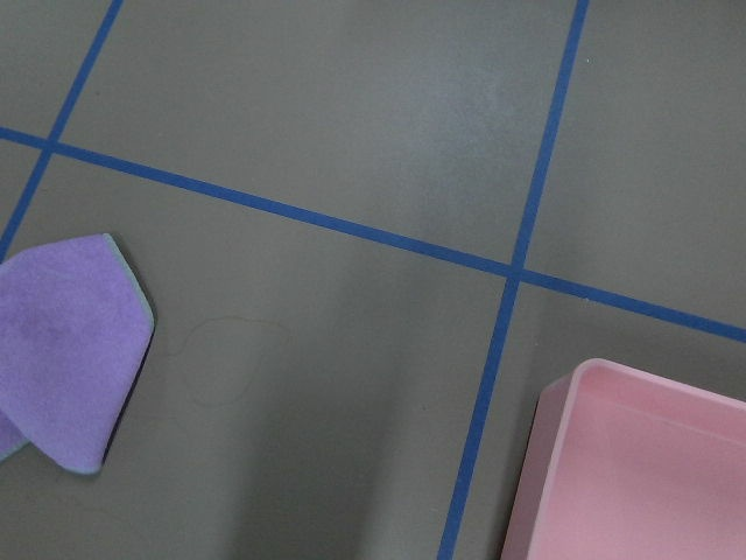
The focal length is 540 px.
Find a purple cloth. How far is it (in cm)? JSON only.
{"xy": [76, 315], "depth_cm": 39.1}
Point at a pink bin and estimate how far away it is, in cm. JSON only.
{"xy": [633, 475], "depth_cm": 38.1}
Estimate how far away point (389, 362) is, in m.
0.408
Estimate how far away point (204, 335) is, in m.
0.418
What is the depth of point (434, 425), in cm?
39.6
